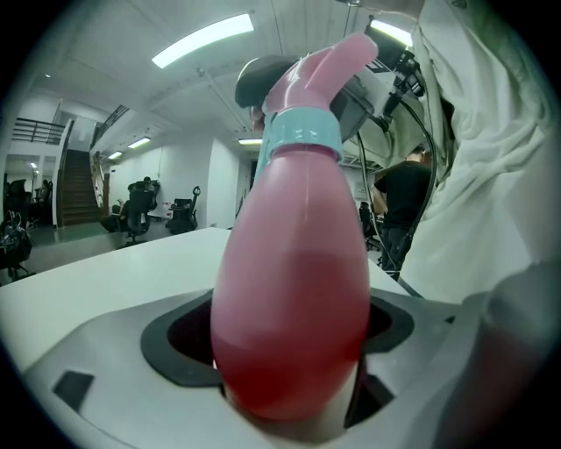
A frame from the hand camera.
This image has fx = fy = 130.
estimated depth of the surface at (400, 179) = 29.1in
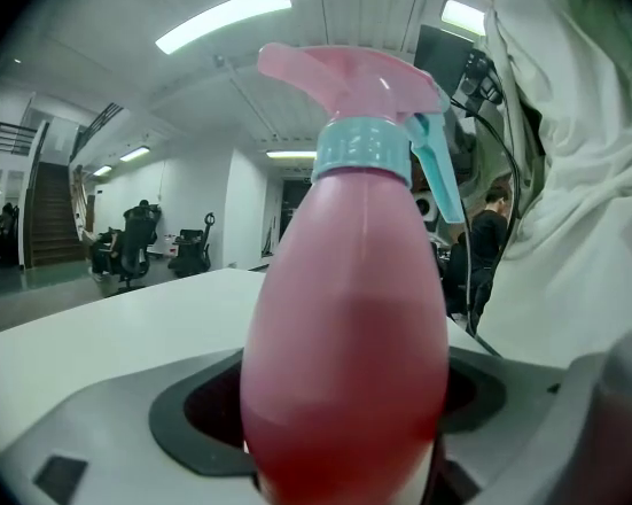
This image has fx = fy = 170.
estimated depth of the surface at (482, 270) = 31.6in
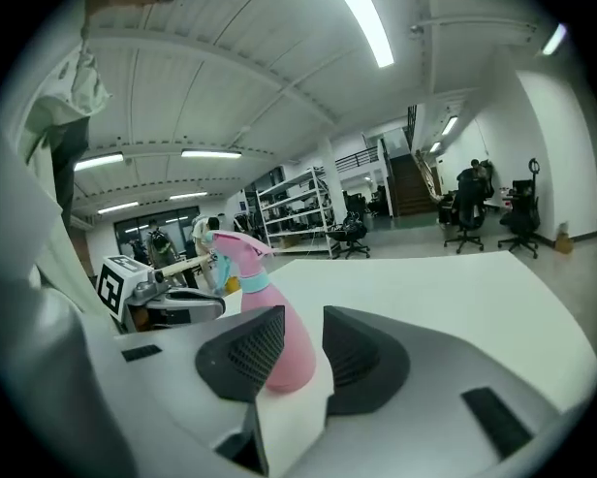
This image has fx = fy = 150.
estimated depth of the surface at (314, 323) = 10.3in
